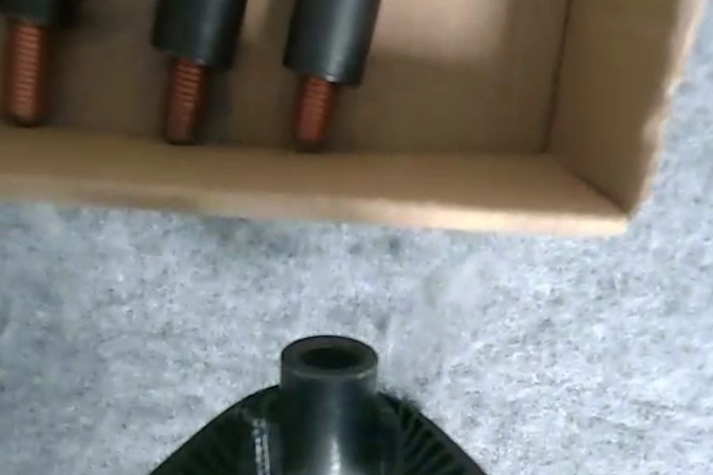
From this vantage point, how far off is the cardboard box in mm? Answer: Roughly 142 millimeters.
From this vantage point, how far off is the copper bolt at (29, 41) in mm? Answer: Roughly 128 millimeters.
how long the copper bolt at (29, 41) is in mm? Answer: Roughly 23 millimeters.
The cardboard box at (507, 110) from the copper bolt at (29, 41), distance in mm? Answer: Roughly 109 millimeters.
